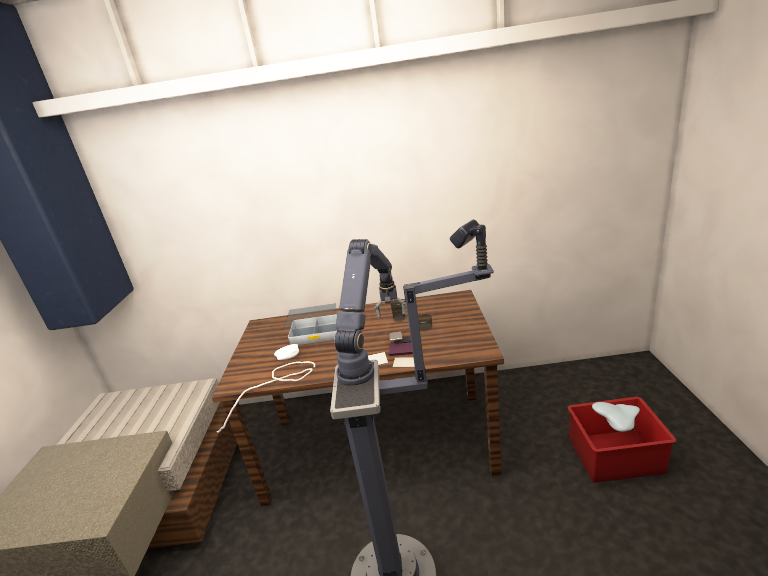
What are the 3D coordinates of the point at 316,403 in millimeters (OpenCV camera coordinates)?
(-454, 776, 3025)

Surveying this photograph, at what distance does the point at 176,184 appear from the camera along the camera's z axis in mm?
2473

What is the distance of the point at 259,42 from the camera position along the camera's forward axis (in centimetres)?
219.4

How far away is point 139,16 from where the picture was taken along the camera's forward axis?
2.134 m

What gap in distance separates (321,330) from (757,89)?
7.297 feet

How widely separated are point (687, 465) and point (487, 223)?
62.19 inches

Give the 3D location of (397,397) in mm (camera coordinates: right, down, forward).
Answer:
(89, 721, 2964)

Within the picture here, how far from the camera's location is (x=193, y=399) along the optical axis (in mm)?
2480

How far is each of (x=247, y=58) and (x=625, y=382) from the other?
2824mm

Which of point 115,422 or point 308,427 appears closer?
point 115,422

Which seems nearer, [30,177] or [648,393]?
[30,177]

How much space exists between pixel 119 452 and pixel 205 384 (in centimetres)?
59.1

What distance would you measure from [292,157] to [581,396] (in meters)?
2.193

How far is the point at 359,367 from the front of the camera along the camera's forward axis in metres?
1.509

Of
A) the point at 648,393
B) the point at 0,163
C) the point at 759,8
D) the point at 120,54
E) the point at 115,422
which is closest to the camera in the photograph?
the point at 759,8

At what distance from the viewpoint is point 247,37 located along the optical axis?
2.132 m

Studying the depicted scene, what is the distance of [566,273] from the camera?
9.091 ft

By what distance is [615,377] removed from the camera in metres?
2.842

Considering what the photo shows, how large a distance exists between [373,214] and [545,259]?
1078 millimetres

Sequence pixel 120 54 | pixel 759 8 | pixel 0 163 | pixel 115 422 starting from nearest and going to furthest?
1. pixel 759 8
2. pixel 0 163
3. pixel 120 54
4. pixel 115 422

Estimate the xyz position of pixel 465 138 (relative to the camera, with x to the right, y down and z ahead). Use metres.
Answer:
(0.437, -0.802, 2.414)

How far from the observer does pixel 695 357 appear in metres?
2.553

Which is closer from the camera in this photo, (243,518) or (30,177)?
(30,177)
